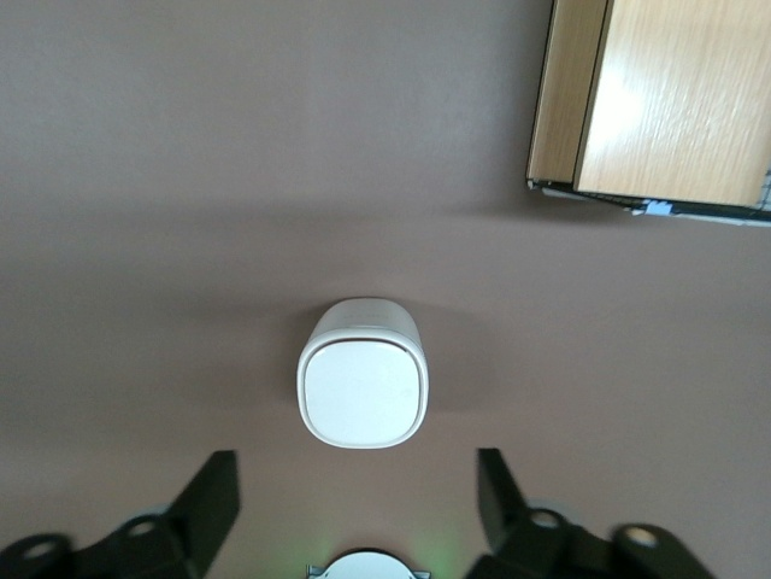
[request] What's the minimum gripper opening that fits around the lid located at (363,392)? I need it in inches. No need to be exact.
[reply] Something like 5 inches.
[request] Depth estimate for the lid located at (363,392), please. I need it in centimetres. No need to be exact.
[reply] About 47 centimetres from the camera.
